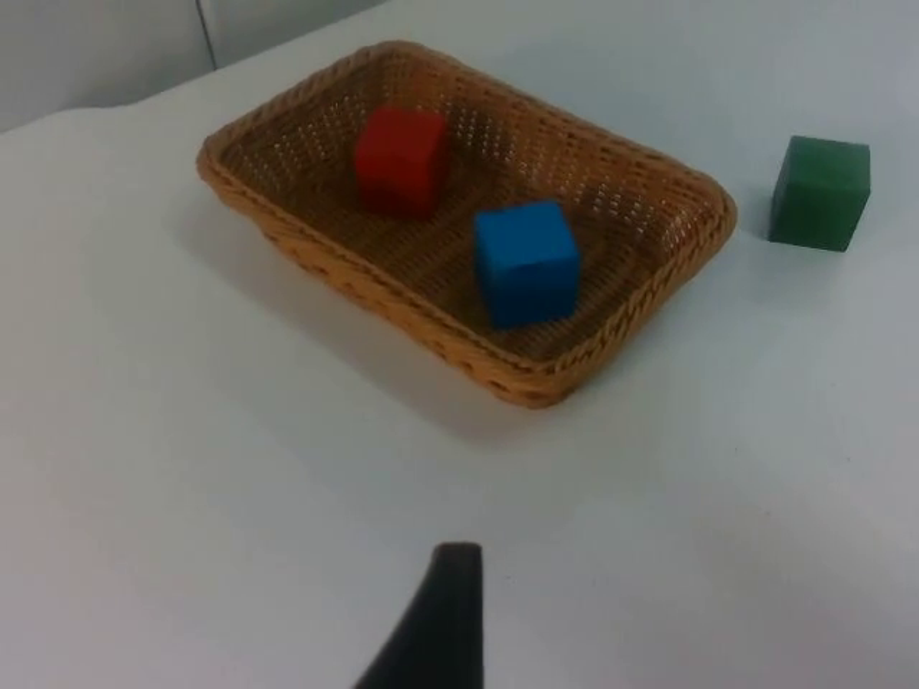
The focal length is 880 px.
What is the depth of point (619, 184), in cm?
55.3
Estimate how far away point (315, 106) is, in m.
0.594
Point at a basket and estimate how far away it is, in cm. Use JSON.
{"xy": [503, 376], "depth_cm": 44.0}
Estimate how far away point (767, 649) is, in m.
0.405
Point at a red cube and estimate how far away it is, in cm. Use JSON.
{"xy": [399, 160], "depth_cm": 54.8}
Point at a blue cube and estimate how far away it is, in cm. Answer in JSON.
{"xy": [527, 261], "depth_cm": 48.6}
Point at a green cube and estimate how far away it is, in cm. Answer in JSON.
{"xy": [819, 191], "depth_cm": 54.4}
